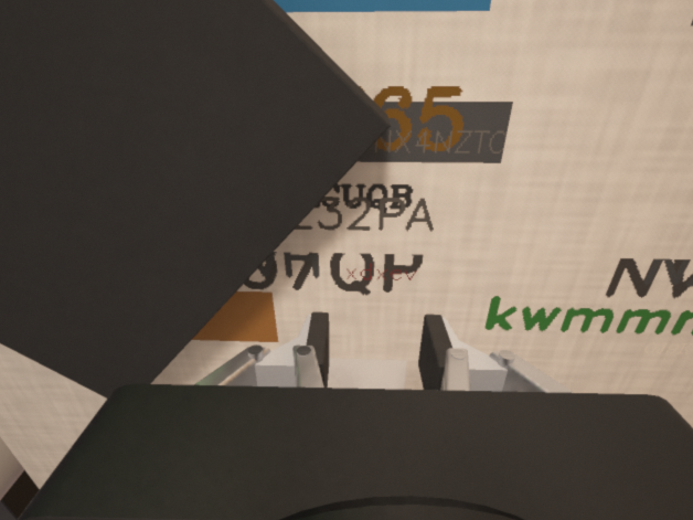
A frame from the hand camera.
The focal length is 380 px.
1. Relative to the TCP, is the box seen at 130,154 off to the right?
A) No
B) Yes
A)
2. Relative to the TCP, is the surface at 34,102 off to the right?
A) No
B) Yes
A)
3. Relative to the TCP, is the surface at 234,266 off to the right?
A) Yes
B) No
B)
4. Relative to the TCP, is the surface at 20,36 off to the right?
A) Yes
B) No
B)
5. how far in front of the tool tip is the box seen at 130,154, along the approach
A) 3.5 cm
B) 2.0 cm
A)
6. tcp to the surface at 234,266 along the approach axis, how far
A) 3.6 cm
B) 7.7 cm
A)
